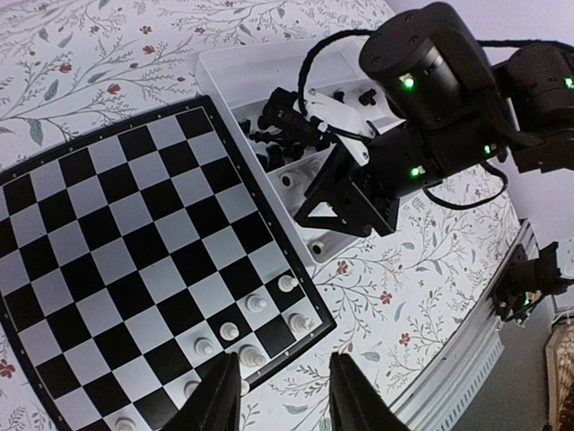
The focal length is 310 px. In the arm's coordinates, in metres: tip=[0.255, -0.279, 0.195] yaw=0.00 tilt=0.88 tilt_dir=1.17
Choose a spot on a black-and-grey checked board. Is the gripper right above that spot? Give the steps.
Black-and-grey checked board: at (138, 242)
Where the gripper would land: (201, 333)
Error right in the image ≈ -0.060 m
Error up in the image ≈ 0.073 m
Image right, in the arm's axes = (cos(yaw), sin(yaw)) = (cos(0.00), sin(0.00)) = (1.000, 0.000)
Image up, in the arm's axes = (-sin(yaw), cos(yaw)) = (0.000, 1.000)
Move = error right × image right + error up × image up = -0.060 × (1.000, 0.000) + 0.073 × (0.000, 1.000) = (-0.060, 0.073) m
Target = tip + move = (0.255, -0.279) + (-0.060, 0.073) = (0.195, -0.206) m
Distance to move = √((-0.060)² + 0.073²) = 0.094 m
Lined up (within 0.02 m)? 0.094 ≥ 0.02, so no
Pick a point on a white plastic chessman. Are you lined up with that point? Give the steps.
White plastic chessman: at (252, 358)
Where the gripper would land: (201, 333)
Error right in the image ≈ 0.042 m
Error up in the image ≈ -0.020 m
Image right, in the arm's axes = (cos(yaw), sin(yaw)) = (cos(0.00), sin(0.00)) = (1.000, 0.000)
Image up, in the arm's axes = (-sin(yaw), cos(yaw)) = (0.000, 1.000)
Move = error right × image right + error up × image up = 0.042 × (1.000, 0.000) + (-0.020) × (0.000, 1.000) = (0.042, -0.020) m
Target = tip + move = (0.255, -0.279) + (0.042, -0.020) = (0.297, -0.299) m
Distance to move = √(0.042² + (-0.020)²) = 0.047 m
Lined up (within 0.02 m)? 0.047 ≥ 0.02, so no
